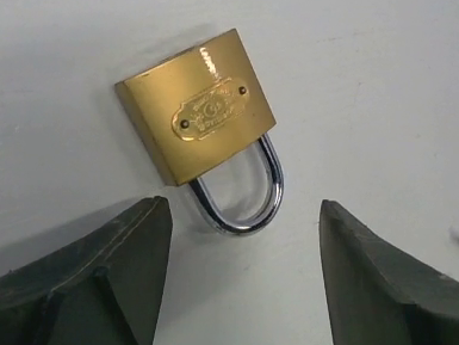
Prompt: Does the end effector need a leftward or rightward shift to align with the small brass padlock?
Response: left

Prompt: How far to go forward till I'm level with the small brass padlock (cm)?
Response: approximately 3.1cm

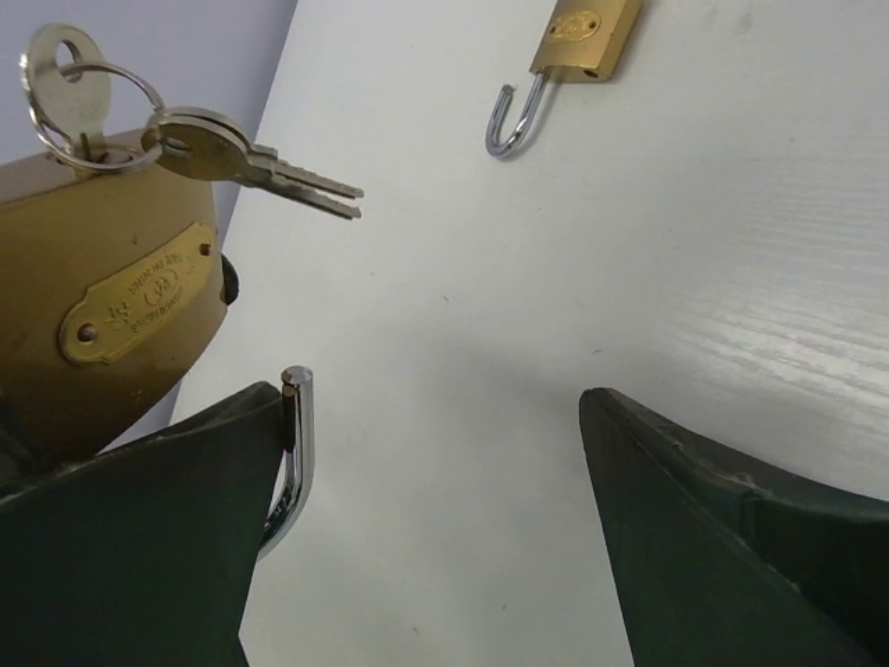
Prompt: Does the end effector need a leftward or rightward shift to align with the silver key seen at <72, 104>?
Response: left

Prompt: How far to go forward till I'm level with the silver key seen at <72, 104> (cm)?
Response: approximately 0.5cm

